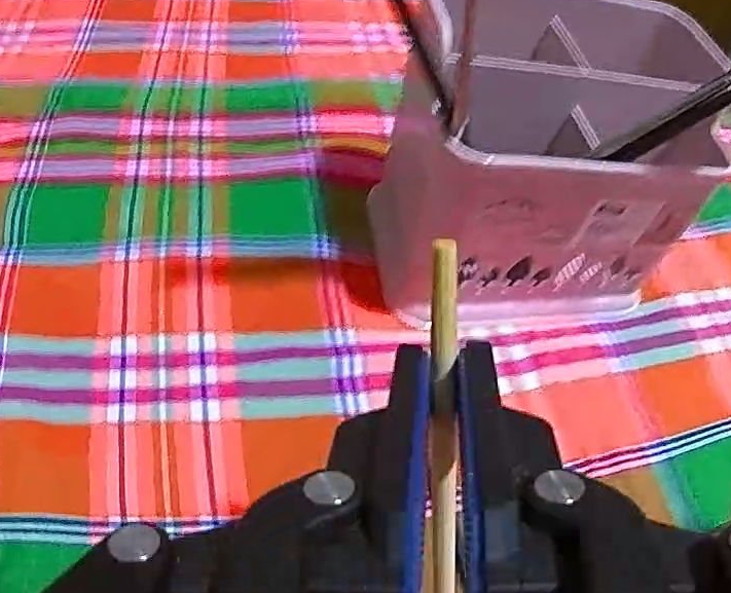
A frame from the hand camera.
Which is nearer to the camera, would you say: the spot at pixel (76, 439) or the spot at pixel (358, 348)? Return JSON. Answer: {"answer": "spot at pixel (76, 439)"}
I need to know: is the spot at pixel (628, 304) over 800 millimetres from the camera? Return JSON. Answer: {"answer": false}
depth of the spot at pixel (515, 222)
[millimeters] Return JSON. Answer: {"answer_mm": 257}
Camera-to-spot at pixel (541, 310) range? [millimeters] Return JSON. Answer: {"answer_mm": 316}
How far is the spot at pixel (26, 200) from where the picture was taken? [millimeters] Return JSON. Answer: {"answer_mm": 303}
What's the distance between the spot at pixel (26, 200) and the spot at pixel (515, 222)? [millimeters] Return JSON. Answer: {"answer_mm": 251}
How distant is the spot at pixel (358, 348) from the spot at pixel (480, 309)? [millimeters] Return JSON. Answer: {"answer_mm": 64}
